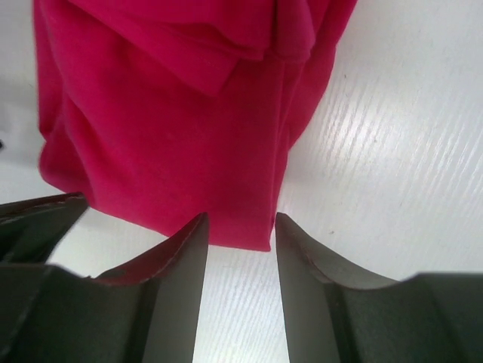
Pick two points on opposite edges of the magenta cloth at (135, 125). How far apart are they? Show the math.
Physical span ≈ 17.5 cm
Edge pixels: (39, 125), (306, 125)
Span in pixels = 306 - 39 = 267 px
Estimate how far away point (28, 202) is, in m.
0.150
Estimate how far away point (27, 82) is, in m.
0.207
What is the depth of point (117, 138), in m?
0.165
